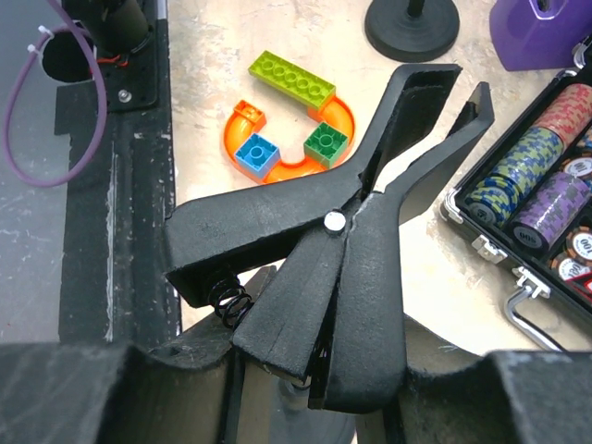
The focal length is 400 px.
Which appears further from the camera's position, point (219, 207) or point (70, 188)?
point (70, 188)

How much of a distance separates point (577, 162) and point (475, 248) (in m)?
0.132

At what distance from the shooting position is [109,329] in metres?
0.372

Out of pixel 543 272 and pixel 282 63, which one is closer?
pixel 543 272

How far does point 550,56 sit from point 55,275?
1.834 ft

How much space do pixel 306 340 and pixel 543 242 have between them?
333 mm

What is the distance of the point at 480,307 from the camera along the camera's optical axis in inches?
14.08

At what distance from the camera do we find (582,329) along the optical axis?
1.097 ft

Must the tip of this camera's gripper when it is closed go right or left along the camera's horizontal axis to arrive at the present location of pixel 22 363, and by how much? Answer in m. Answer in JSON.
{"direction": "left", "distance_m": 0.028}

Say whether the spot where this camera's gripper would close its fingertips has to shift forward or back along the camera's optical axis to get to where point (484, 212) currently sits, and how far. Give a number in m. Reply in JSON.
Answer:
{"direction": "forward", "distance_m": 0.206}

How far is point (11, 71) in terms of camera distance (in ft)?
1.598

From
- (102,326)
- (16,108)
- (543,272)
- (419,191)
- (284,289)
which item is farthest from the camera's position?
(16,108)

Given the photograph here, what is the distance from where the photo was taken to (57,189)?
0.428 m

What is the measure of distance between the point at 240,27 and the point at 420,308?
0.387 m

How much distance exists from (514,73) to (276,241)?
18.19 inches

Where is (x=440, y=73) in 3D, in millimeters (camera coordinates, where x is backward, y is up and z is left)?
(-131, 49, -48)

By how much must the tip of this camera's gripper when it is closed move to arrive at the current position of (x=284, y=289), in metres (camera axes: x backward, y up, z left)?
(0.065, 0.014, 0.008)

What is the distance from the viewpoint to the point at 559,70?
1.432 ft

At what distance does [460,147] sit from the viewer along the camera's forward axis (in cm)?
11.9

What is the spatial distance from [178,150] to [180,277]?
0.376 m

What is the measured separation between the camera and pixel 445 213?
14.38 inches

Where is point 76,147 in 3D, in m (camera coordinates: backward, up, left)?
(-0.443, 0.080, 0.237)

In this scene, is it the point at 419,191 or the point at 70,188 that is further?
the point at 70,188

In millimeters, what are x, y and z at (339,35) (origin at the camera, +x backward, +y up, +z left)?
(-477, 222, -52)

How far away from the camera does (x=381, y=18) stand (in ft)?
1.519

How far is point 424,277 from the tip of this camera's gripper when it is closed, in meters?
0.253

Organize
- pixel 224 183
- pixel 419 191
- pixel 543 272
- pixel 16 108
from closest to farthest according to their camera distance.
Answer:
1. pixel 419 191
2. pixel 543 272
3. pixel 224 183
4. pixel 16 108
